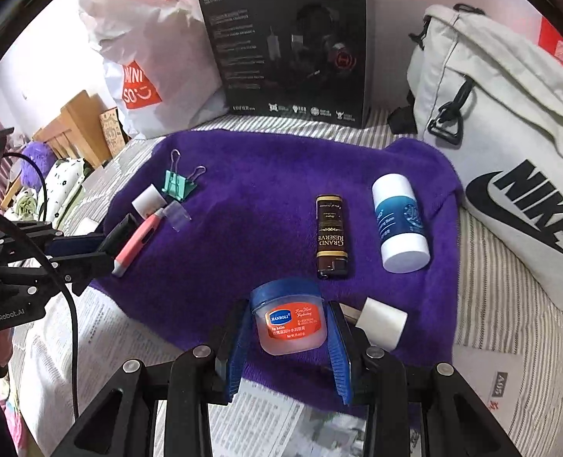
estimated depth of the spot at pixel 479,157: 0.144 m.
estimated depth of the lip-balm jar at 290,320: 0.102 m.
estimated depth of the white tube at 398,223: 0.153 m.
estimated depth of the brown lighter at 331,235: 0.183 m.
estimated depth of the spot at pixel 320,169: 0.230 m.
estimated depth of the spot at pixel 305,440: 0.111 m.
